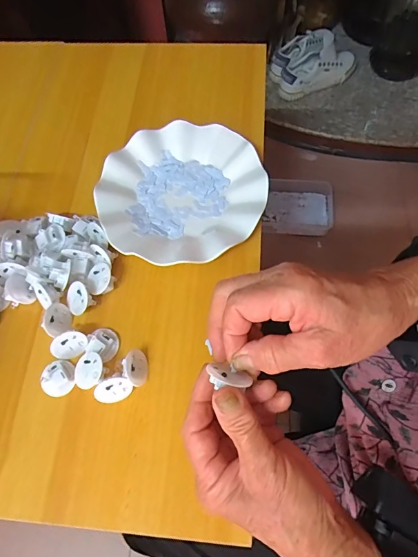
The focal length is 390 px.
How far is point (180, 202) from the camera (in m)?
0.424
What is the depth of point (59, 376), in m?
0.355
